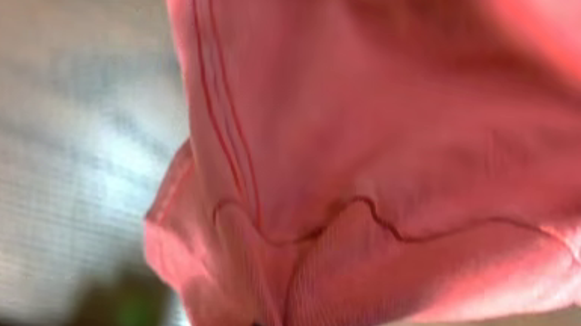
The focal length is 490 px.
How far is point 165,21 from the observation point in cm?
26.1

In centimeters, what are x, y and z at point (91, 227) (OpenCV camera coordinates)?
(-11.6, 3.7, 28.7)

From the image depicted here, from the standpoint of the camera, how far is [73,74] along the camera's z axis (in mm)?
262

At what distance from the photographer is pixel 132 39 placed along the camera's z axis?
26.1 centimetres

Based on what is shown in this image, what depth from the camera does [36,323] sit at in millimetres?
299

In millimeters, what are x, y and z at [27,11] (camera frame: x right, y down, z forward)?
(-135, -78, 250)

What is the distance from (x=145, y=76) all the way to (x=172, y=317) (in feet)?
0.498

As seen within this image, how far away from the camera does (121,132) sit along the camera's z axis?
27.4cm

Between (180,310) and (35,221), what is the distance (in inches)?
3.99

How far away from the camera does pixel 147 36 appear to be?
0.859ft

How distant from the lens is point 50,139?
27.0cm

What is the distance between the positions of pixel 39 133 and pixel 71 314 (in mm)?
114

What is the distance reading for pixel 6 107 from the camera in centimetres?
26.2

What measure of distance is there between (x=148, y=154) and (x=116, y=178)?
0.023 m

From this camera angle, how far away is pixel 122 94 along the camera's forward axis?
0.268 m

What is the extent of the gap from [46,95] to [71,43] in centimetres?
3.2

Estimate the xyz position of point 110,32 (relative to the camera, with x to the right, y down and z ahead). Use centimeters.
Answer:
(-9.5, -6.9, 25.9)
